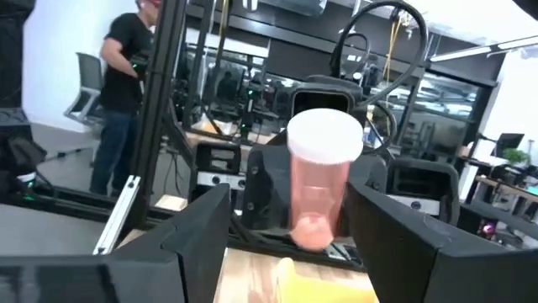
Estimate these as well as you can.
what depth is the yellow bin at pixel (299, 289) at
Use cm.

~37 centimetres

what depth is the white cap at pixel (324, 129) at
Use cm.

~9 centimetres

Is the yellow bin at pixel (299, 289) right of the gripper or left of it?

Right

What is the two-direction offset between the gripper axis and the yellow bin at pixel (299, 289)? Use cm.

3 centimetres right / 25 centimetres down

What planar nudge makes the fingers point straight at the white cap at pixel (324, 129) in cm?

1 centimetre right; 3 centimetres up

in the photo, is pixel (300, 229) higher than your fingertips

No

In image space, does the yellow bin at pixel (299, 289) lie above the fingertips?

No

